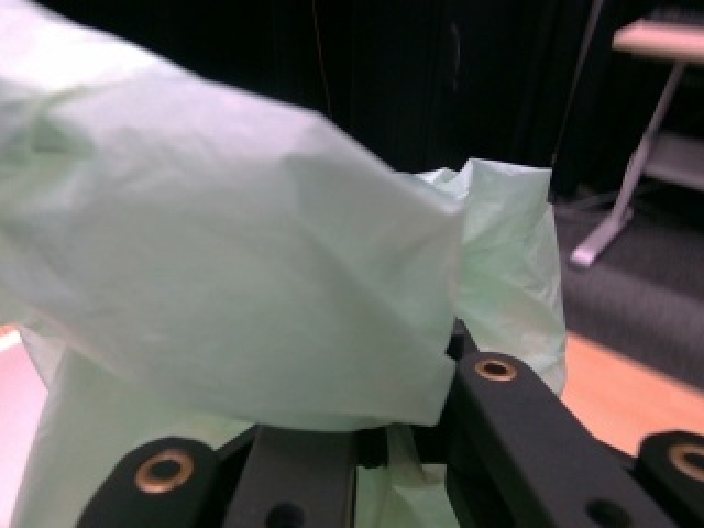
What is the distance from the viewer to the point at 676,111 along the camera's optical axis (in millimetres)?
1705

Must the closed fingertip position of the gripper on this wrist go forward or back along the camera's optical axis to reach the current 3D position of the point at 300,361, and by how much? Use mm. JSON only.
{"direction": "back", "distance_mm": 47}

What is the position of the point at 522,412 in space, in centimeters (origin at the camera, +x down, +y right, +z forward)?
(2.0, 2.3, 6.5)

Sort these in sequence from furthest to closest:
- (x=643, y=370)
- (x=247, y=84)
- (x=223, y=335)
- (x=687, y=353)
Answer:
(x=247, y=84) > (x=687, y=353) > (x=643, y=370) > (x=223, y=335)

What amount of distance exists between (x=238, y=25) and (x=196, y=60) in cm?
17.4

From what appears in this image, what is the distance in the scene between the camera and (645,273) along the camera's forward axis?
5.540 ft

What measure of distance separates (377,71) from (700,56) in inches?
34.74

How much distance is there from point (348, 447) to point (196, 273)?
3.0cm

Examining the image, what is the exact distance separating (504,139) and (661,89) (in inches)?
25.20

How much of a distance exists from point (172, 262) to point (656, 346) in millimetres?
1651

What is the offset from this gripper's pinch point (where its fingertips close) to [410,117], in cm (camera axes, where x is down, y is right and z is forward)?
(-51.3, 19.4, 154.3)

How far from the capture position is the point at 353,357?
0.07 metres

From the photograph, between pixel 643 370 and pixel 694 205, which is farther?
pixel 694 205

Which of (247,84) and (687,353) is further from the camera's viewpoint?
(247,84)

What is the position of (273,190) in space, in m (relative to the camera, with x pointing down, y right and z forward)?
(-0.009, -0.010, 0.060)

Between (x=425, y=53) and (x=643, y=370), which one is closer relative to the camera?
(x=643, y=370)

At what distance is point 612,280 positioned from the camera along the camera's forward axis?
1.66 m

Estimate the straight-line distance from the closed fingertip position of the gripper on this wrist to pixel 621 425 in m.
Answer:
0.39

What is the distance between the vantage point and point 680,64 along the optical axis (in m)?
1.54

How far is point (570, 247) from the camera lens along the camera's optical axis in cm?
180.9

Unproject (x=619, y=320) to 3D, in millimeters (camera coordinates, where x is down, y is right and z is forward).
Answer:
(174, 827, 1501)

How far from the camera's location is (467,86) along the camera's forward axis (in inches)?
68.22

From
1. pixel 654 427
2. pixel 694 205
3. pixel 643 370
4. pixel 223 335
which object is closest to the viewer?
pixel 223 335

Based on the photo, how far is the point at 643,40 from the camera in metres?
1.28

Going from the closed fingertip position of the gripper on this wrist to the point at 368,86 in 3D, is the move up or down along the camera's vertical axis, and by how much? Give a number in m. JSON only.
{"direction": "up", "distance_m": 0.612}

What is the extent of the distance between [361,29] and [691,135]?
4.019 feet

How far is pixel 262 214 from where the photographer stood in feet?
0.20
